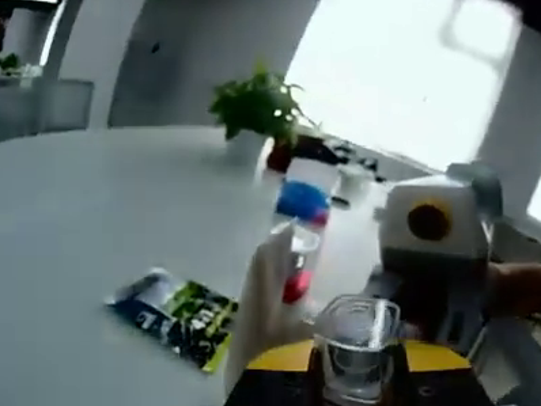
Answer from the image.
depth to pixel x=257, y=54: 2.395 m.
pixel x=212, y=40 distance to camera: 2.482 m.
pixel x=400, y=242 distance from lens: 0.174 m.
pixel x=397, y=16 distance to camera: 1.914 m.
